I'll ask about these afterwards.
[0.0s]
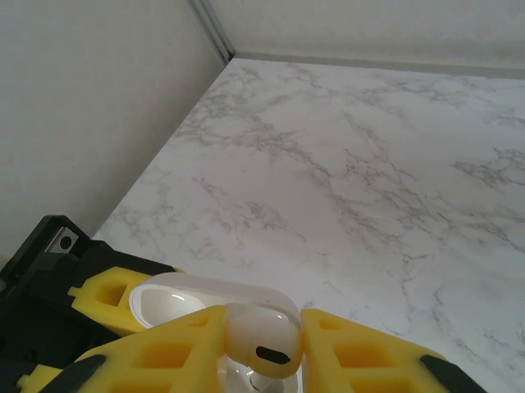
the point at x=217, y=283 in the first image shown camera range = 0.108 m.
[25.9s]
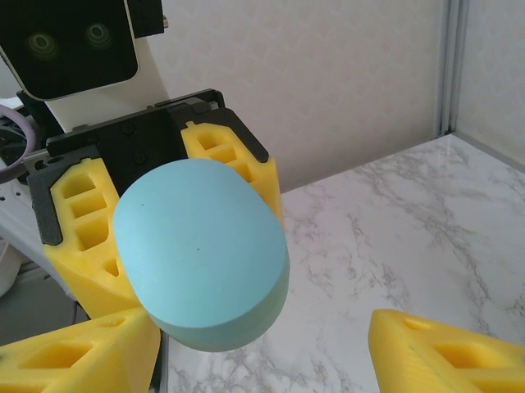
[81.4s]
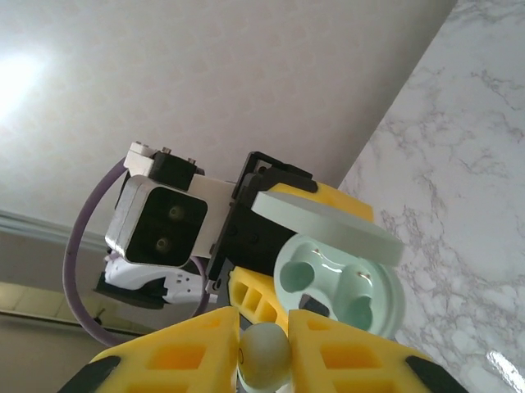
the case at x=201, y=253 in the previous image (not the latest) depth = 0.077 m.
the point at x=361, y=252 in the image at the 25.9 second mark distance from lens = 0.559 m.
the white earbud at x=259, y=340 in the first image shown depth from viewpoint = 0.094 m.
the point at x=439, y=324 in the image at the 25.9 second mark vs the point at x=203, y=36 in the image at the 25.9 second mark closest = The point at x=439, y=324 in the image at the 25.9 second mark.
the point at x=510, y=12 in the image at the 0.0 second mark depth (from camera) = 0.437 m.
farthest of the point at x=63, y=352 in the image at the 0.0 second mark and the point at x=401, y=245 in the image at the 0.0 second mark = The point at x=401, y=245 in the image at the 0.0 second mark.
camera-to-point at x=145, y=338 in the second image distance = 0.084 m.
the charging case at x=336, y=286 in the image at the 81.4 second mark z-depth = 0.127 m.
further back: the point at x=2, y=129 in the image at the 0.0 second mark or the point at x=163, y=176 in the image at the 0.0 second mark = The point at x=163, y=176 in the image at the 0.0 second mark.
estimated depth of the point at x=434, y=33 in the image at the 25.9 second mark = 0.693 m.
